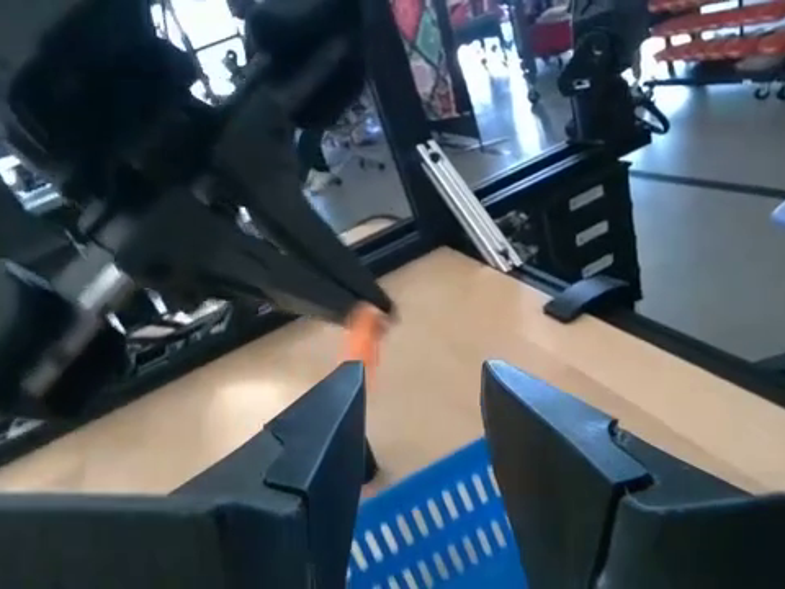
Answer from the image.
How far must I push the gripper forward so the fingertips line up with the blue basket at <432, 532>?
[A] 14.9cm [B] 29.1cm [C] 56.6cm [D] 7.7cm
D
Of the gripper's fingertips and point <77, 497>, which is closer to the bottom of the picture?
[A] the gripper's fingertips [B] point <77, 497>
B
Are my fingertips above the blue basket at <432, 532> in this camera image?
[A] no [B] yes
B
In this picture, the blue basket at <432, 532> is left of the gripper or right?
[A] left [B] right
B
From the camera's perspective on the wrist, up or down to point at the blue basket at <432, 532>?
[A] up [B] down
B
